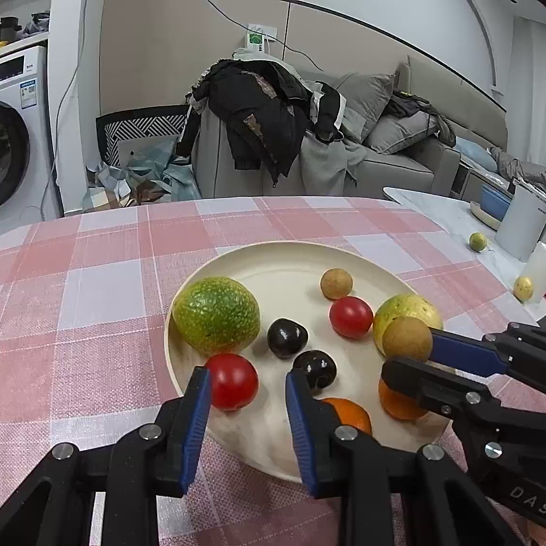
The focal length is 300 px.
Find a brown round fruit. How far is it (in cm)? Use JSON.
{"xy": [337, 284], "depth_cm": 21.5}
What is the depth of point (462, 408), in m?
0.09
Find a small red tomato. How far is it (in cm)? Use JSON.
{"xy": [233, 374], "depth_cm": 14.0}
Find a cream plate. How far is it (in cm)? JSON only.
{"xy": [281, 273], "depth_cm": 24.0}
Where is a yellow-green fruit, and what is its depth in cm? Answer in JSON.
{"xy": [411, 305], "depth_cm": 16.3}
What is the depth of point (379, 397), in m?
0.15
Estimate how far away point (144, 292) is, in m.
0.22
